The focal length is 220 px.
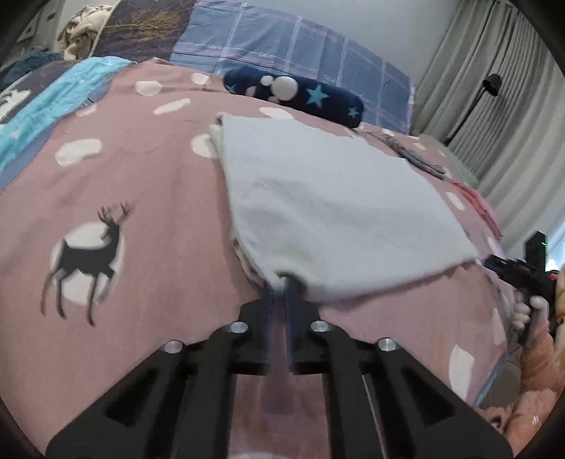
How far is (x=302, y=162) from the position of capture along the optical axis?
0.226 m

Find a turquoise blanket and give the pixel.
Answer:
(53,102)

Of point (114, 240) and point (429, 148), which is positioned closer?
point (114, 240)

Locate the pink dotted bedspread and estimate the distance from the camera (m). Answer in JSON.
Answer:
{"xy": [141, 198], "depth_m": 0.156}

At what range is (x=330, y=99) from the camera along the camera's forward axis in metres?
0.435

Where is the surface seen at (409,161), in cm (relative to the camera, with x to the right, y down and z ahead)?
(35.2, -18.3, 49.0)

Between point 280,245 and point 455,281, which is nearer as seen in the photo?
point 280,245

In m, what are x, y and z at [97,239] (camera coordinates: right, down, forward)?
(-0.138, 0.008, 0.121)

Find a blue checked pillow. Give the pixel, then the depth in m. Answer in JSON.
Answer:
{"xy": [300, 53], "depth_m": 0.822}

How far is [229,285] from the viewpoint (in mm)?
132

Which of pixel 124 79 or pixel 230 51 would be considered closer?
pixel 124 79

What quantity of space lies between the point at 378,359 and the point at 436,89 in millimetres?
1963

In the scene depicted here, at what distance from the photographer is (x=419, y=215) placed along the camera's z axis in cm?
24.0

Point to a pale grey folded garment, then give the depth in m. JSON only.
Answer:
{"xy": [331, 198], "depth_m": 0.194}

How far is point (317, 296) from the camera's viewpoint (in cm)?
13.2

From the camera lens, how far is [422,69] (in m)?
1.110

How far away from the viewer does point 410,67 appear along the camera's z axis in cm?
108.7

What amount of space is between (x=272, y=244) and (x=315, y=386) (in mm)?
95

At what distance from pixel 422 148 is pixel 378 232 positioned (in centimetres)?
98.2

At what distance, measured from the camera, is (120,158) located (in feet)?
0.601

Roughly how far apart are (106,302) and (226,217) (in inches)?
4.38
